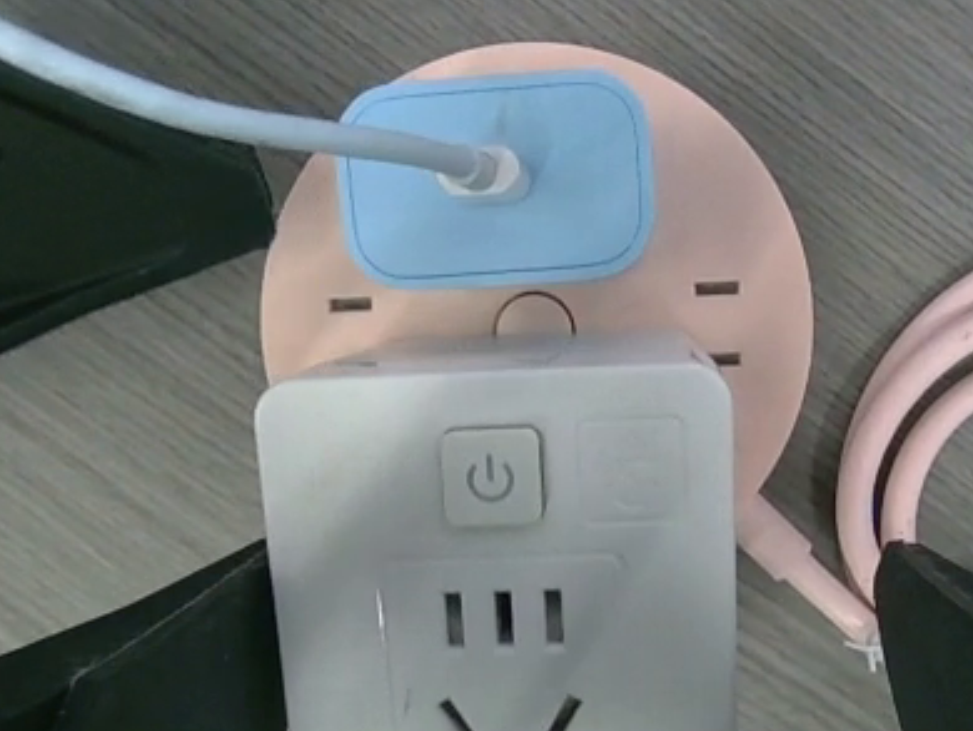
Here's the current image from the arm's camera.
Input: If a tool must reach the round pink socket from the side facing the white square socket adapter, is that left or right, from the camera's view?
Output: left
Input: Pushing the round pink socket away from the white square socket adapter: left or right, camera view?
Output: right
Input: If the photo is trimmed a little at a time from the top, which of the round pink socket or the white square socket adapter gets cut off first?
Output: the round pink socket
